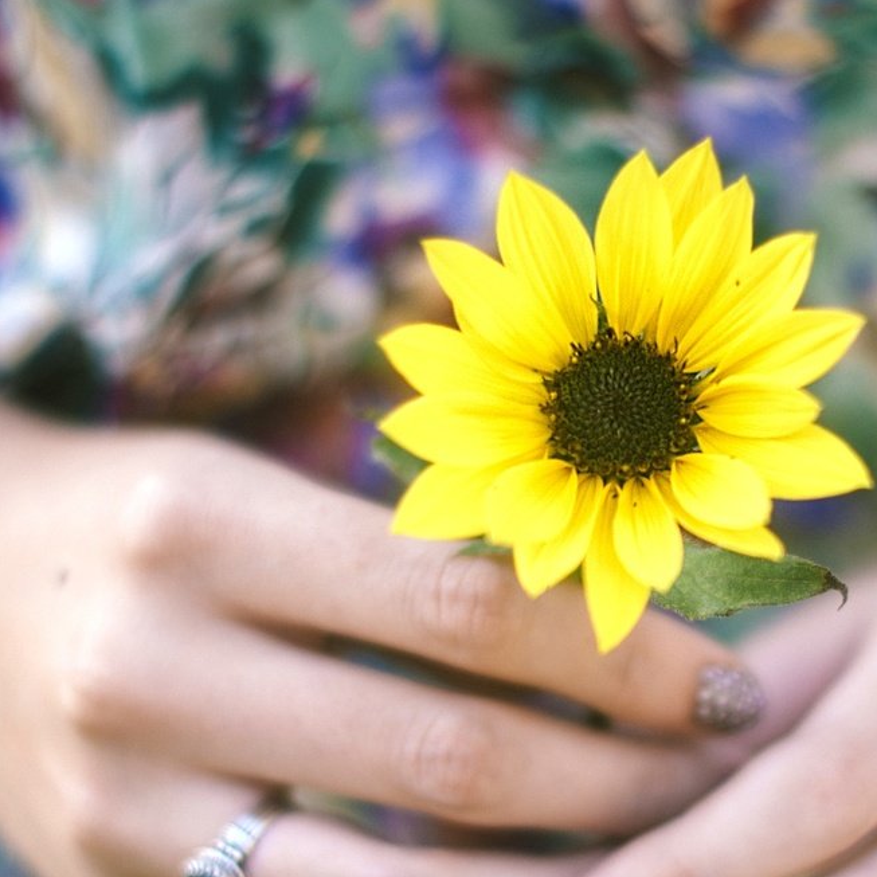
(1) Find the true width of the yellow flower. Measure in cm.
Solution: 6.2 centimetres.
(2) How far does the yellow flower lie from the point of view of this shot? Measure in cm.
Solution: 26.2 centimetres.
